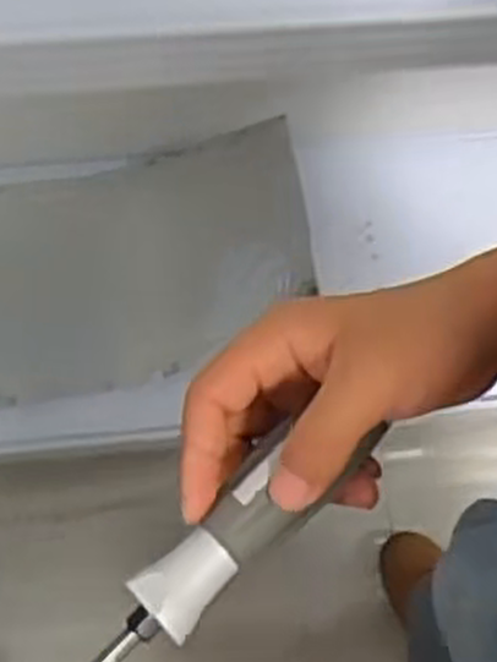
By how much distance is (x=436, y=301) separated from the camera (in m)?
0.356

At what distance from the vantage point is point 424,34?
542mm

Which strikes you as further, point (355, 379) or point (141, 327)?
point (141, 327)

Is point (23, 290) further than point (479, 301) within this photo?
Yes

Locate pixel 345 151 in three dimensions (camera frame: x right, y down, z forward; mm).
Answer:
(146, -270, 1436)

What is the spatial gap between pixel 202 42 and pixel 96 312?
0.806m

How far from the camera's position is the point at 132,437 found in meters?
1.263

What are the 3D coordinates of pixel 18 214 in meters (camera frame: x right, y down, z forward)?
(-0.313, -0.162, 1.349)

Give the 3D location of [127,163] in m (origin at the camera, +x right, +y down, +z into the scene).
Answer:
(-0.166, -0.232, 1.336)

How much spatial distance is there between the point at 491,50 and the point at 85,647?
0.957 meters

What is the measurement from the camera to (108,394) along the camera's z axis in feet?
4.109

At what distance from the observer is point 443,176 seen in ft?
4.843

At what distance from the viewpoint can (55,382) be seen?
130.4 cm

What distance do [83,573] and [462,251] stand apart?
75.3 centimetres

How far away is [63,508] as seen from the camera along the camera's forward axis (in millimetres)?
1359

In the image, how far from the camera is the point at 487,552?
794mm

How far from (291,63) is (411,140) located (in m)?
0.881

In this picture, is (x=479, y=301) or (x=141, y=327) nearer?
(x=479, y=301)

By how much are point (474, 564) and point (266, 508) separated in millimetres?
501

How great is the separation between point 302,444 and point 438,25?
0.990ft

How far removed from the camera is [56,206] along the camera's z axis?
4.419ft
